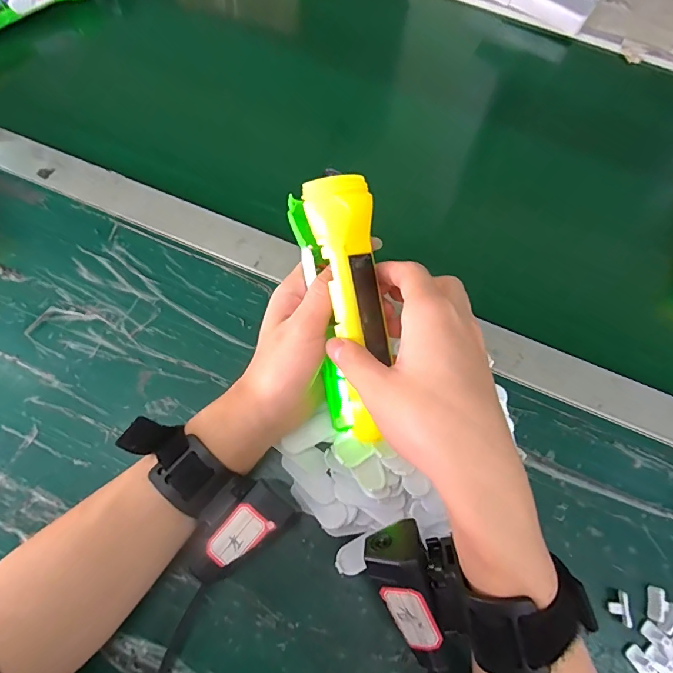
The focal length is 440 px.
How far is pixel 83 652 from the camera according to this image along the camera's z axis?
25.3 centimetres

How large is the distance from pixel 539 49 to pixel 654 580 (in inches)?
23.20

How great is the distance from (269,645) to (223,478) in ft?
0.374

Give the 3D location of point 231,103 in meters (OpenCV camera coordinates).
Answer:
(-0.133, -0.294, 0.551)

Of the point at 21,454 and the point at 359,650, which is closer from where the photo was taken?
the point at 359,650

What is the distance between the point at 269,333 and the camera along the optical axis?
28.1 centimetres

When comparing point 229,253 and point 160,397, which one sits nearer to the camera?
point 160,397

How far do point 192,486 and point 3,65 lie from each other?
0.553 metres

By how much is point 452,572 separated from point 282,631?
0.138 meters

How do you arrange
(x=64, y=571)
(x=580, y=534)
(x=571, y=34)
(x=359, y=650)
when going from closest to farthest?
(x=64, y=571) → (x=359, y=650) → (x=580, y=534) → (x=571, y=34)

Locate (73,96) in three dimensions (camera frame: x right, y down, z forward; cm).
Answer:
(-31.1, -28.4, 51.5)

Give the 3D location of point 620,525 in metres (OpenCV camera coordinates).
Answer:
(0.206, 0.137, 0.316)

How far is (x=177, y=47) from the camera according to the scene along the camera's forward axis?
552 millimetres

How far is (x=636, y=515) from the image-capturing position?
31.9 centimetres

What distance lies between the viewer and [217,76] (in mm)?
561

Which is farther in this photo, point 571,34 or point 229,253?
point 571,34

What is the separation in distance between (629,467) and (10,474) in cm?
45.4

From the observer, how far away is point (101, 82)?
0.519 meters

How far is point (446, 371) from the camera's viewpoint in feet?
0.651

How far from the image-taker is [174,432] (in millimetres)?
270

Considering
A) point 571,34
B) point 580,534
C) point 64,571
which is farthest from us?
point 571,34

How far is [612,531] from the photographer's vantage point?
1.030 ft

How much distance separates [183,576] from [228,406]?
12.5 centimetres
